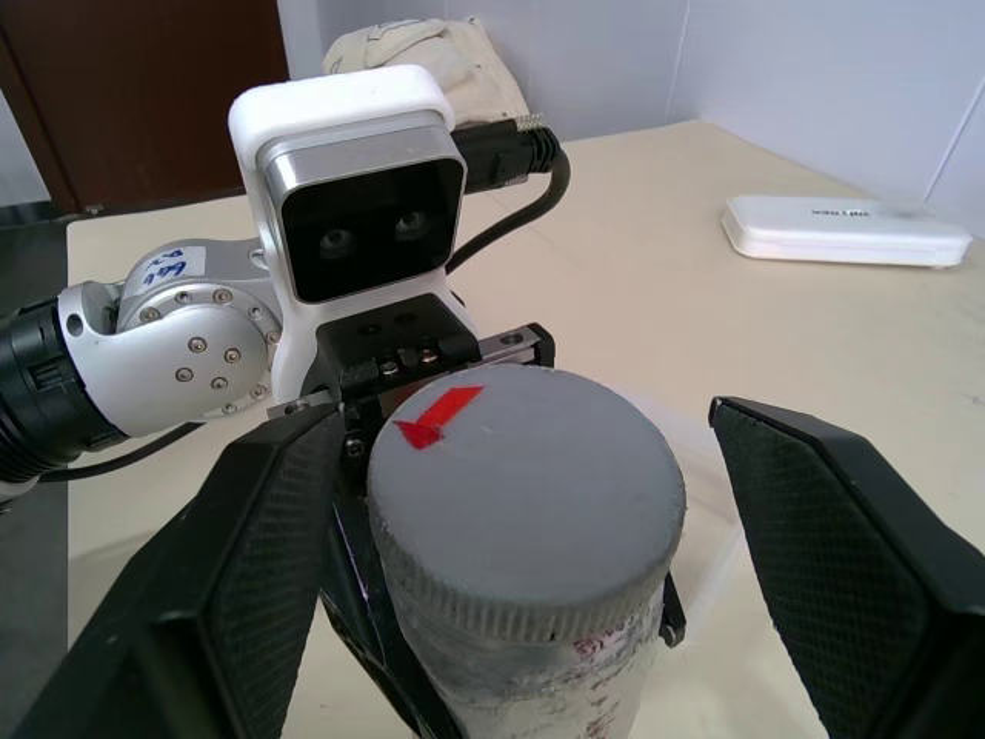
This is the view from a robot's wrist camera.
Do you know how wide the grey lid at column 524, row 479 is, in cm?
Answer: Side to side, the width of the grey lid at column 524, row 479 is about 4.5 centimetres.
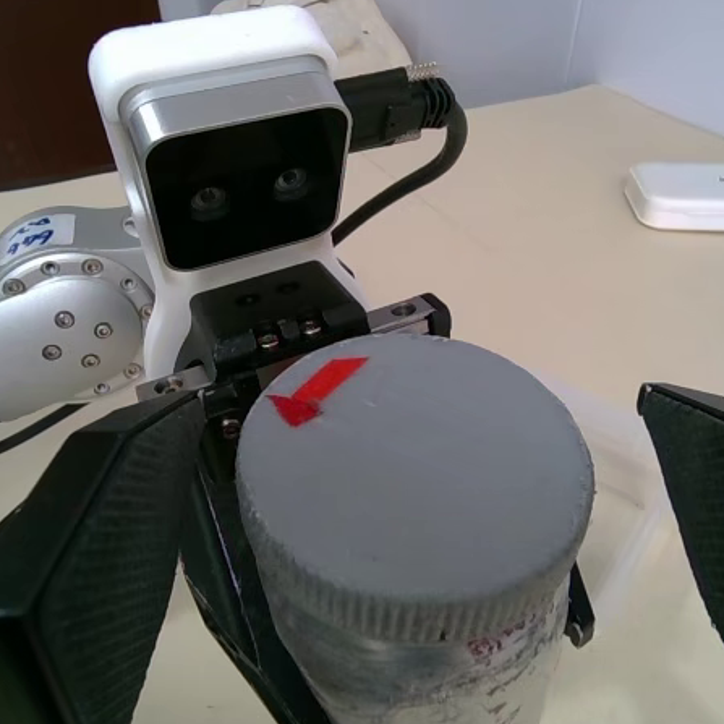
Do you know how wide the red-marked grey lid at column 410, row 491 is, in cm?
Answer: Side to side, the width of the red-marked grey lid at column 410, row 491 is about 4.7 centimetres.
